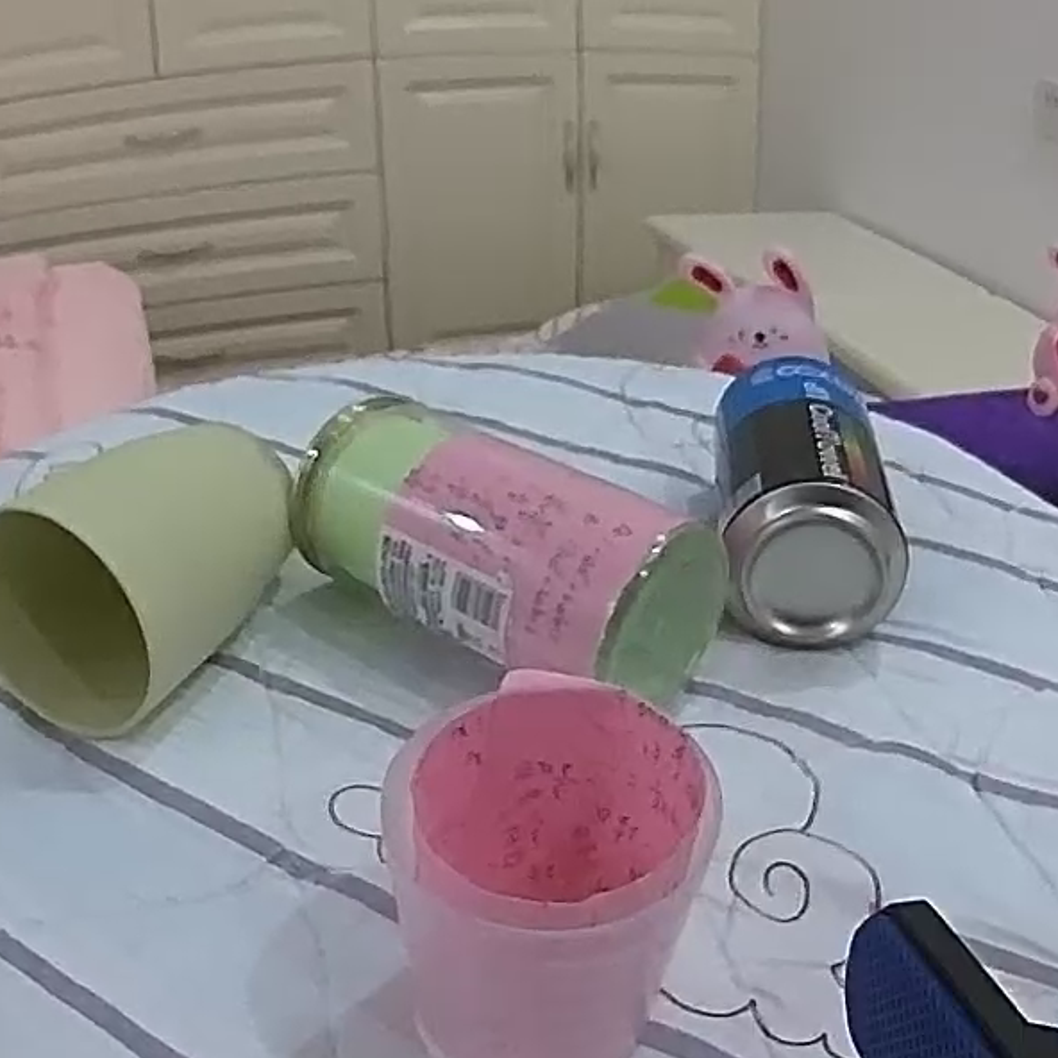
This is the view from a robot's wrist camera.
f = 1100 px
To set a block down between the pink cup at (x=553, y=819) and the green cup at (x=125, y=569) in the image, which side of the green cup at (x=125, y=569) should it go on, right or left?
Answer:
right
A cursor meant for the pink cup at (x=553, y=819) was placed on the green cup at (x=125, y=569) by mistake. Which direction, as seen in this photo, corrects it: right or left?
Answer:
right
